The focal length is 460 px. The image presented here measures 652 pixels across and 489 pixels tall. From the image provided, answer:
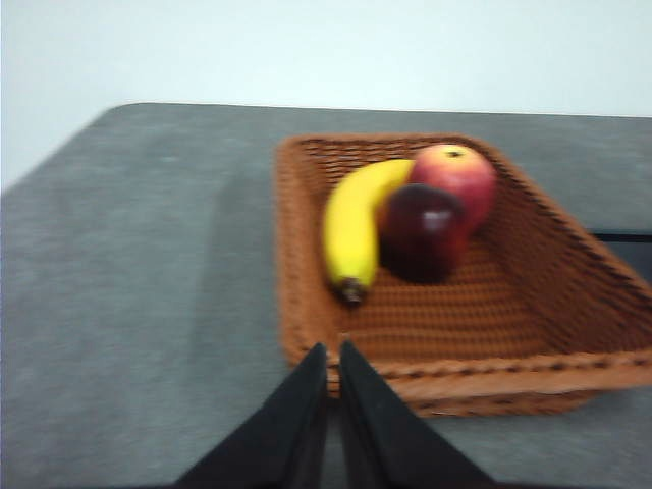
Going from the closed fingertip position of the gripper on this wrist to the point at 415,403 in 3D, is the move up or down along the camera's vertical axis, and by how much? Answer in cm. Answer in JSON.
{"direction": "down", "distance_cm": 4.8}

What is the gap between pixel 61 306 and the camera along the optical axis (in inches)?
12.13

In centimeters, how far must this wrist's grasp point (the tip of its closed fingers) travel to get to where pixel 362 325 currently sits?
16.7

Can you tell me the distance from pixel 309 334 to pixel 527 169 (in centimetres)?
42.3

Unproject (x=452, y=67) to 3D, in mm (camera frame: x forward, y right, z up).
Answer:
(687, 176, 262)

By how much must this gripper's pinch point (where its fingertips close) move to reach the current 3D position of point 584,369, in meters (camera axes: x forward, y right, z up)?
(0.076, 0.106, -0.024)

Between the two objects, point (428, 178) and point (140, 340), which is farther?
point (428, 178)

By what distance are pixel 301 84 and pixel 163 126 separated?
0.687 ft

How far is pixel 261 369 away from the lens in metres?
0.268

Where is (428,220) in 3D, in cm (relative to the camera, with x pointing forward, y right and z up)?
(30.0, 6.1, 1.6)

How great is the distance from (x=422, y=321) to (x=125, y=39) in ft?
1.929

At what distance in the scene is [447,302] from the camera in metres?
0.312

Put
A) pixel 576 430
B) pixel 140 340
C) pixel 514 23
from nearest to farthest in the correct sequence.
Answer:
pixel 576 430 → pixel 140 340 → pixel 514 23

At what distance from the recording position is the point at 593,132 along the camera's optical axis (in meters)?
0.655

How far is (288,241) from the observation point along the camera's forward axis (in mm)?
272

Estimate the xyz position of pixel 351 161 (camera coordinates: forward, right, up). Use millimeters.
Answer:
(430, 17, 78)

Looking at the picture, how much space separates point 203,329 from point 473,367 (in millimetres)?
174

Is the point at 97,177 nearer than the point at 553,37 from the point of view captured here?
Yes

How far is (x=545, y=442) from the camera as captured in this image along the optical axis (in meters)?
0.236

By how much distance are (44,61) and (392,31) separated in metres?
0.486

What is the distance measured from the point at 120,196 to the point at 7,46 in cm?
37.4

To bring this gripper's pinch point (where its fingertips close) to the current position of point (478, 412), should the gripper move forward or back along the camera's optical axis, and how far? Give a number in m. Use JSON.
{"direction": "forward", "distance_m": 0.119}

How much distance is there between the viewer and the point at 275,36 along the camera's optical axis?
0.650 m

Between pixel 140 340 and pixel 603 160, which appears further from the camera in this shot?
pixel 603 160

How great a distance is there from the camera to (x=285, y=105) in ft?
2.316

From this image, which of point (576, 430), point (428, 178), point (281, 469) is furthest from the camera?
point (428, 178)

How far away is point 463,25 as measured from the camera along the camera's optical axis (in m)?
0.655
